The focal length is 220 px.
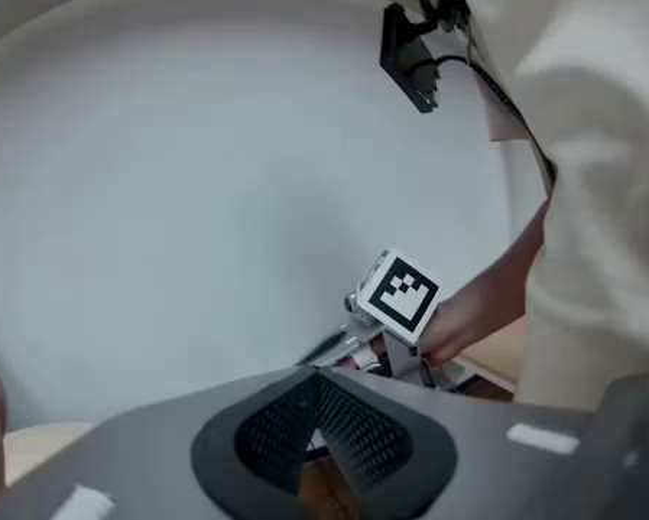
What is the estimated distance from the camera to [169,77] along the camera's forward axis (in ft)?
1.993

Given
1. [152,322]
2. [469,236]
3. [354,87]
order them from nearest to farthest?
[152,322] → [354,87] → [469,236]

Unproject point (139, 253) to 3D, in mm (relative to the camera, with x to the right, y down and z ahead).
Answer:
(-658, -26, 627)

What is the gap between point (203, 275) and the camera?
2.332 ft

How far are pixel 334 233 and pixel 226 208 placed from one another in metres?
0.417

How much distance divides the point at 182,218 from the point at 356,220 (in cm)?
65.8

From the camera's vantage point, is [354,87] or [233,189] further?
[354,87]

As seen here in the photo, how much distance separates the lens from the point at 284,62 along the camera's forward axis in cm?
74.8

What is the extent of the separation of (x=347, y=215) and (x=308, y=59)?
740 mm

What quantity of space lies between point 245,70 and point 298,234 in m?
0.735

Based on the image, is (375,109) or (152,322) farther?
(375,109)

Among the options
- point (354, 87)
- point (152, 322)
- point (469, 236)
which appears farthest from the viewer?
point (469, 236)

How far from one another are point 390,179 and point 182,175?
839 mm

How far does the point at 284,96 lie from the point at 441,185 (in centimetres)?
84.8

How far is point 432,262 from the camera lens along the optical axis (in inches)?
40.89

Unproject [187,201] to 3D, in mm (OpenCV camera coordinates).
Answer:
(-485, -212, 678)

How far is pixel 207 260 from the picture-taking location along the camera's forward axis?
2.341 ft

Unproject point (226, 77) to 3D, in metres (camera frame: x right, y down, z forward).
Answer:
(-0.382, -0.745, 0.679)

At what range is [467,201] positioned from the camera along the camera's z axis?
3.604 ft

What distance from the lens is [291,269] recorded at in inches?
31.82

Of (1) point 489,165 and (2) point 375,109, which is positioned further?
(1) point 489,165

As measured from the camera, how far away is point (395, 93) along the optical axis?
91.7 centimetres

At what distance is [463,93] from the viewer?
1103 mm
